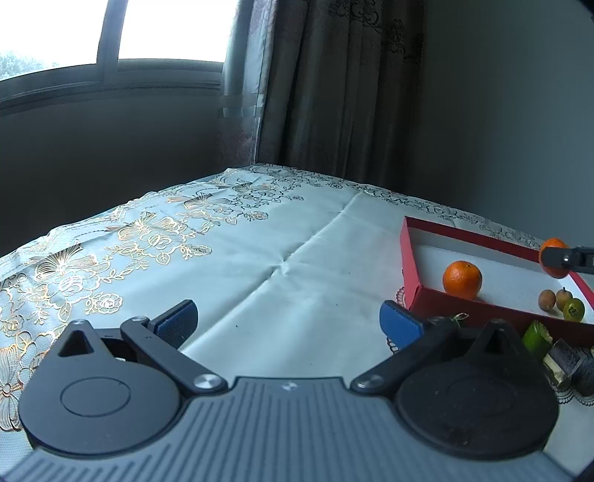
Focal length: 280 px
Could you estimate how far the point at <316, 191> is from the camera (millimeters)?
515 millimeters.
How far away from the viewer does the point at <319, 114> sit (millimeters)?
773 millimeters.
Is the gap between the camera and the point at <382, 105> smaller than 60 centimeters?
No.
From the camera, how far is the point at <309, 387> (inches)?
2.3 inches.
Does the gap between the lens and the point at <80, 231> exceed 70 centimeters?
No.
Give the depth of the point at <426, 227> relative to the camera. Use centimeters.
35.7 centimeters.
